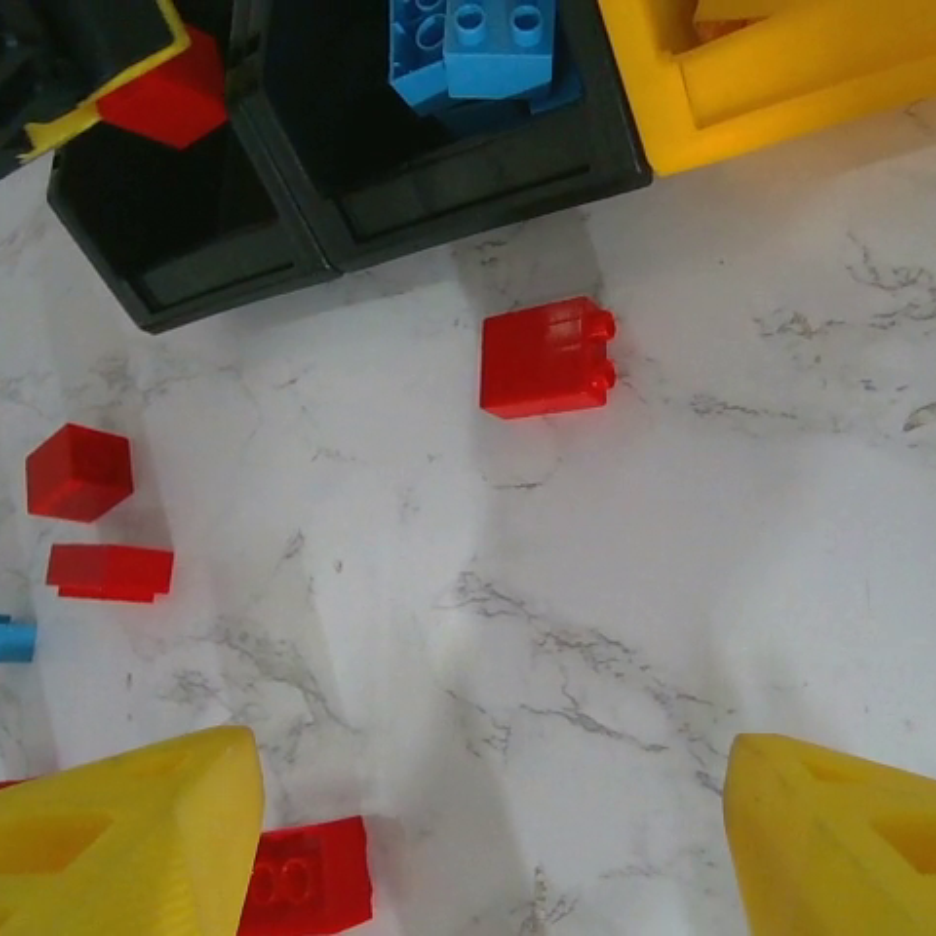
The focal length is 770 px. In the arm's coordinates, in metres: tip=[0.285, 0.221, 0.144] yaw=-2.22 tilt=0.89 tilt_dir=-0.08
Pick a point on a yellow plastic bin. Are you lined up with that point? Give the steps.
Yellow plastic bin: at (812, 63)
Going straight down, the gripper lands at: (773, 732)
Error right in the image ≈ 0.036 m
Error up in the image ≈ 0.158 m
Image right, in the arm's axes = (cos(yaw), sin(yaw)) = (cos(-2.22), sin(-2.22)) = (-0.605, -0.797)
Image up, in the arm's axes = (-sin(yaw), cos(yaw)) = (0.797, -0.605)
Move = error right * image right + error up * image up = 0.036 * (-0.605, -0.797) + 0.158 * (0.797, -0.605) = (0.104, -0.124) m
Goal = tip + move = (0.285, 0.221) + (0.104, -0.124) = (0.389, 0.097) m
Length of the move = sqrt(0.104^2 + (-0.124)^2) = 0.162 m
Lined up (within 0.02 m)? 0.162 >= 0.02, so no
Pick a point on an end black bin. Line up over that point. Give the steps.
End black bin: at (383, 184)
Going straight down, the gripper lands at: (773, 732)
Error right in the image ≈ -0.095 m
Error up in the image ≈ 0.171 m
Image right, in the arm's axes = (cos(yaw), sin(yaw)) = (cos(-2.22), sin(-2.22)) = (-0.605, -0.797)
Image up, in the arm's axes = (-sin(yaw), cos(yaw)) = (0.797, -0.605)
Move = error right * image right + error up * image up = -0.095 * (-0.605, -0.797) + 0.171 * (0.797, -0.605) = (0.194, -0.028) m
Goal = tip + move = (0.285, 0.221) + (0.194, -0.028) = (0.479, 0.193) m
Length of the move = sqrt(0.194^2 + (-0.028)^2) = 0.196 m
Lined up already (within 0.02 m)? 0.196 >= 0.02, so no
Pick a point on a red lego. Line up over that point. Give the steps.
Red lego: at (543, 355)
Going straight down, the gripper lands at: (773, 732)
Error right in the image ≈ -0.055 m
Error up in the image ≈ 0.112 m
Image right, in the arm's axes = (cos(yaw), sin(yaw)) = (cos(-2.22), sin(-2.22)) = (-0.605, -0.797)
Image up, in the arm's axes = (-sin(yaw), cos(yaw)) = (0.797, -0.605)
Move = error right * image right + error up * image up = -0.055 * (-0.605, -0.797) + 0.112 * (0.797, -0.605) = (0.123, -0.024) m
Goal = tip + move = (0.285, 0.221) + (0.123, -0.024) = (0.408, 0.197) m
Length of the move = sqrt(0.123^2 + (-0.024)^2) = 0.125 m
Lined up already (within 0.02 m)? 0.125 >= 0.02, so no
